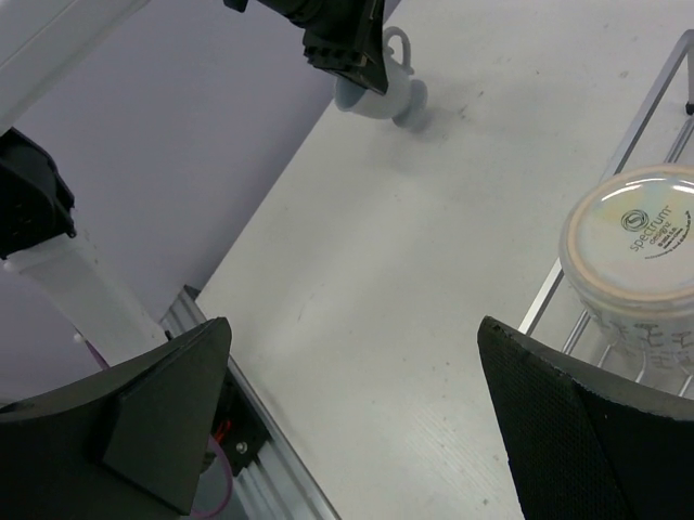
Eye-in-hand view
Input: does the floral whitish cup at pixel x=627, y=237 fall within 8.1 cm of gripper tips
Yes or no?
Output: no
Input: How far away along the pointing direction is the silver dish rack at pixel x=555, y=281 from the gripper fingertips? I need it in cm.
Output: about 9.8 cm
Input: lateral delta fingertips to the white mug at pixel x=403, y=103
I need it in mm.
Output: 60 mm to the right
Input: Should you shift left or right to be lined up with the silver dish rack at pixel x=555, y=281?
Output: right
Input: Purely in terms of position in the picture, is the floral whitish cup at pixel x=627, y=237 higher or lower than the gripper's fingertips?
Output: higher
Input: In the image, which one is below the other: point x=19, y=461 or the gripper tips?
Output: point x=19, y=461
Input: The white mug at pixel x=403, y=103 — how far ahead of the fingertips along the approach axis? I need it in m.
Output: about 0.407 m
